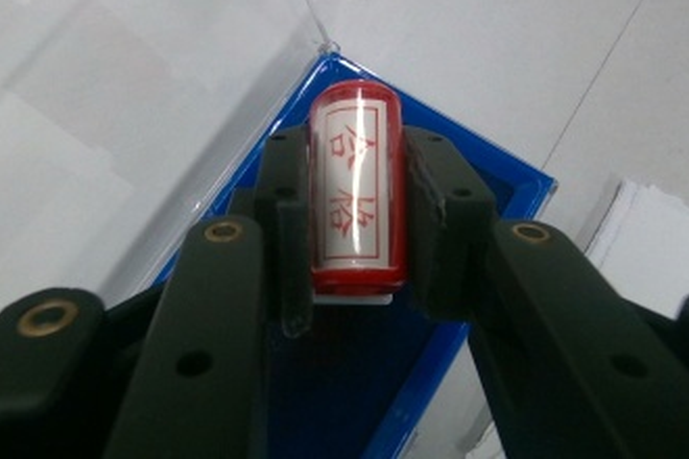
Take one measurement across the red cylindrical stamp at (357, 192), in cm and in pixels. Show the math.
True size ≈ 4.7 cm
Opposite edges: (355, 80), (359, 295)
Size in pixels = √((359 - 355)² + (295 - 80)²) = 215 px
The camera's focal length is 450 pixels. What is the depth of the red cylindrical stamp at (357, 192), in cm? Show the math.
Distance = focal length × true size / size in pixels = 450 × 4.7 / 215 = 9.8 cm
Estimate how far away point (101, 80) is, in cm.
16.3
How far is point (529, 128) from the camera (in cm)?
15.7
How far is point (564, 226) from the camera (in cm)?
14.9
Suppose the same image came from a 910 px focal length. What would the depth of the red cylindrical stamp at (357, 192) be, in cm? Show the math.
Distance = focal length × true size / size in pixels = 910 × 4.7 / 215 = 19.9 cm
